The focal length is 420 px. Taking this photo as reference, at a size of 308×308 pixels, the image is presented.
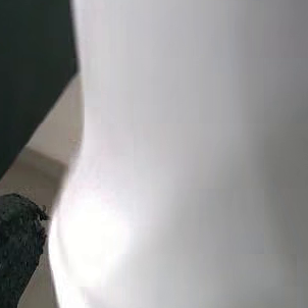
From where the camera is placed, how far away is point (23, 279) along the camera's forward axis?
0.082 meters

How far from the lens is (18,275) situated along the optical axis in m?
0.079

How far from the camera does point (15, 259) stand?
7.7 centimetres

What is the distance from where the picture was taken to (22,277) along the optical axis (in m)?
0.081
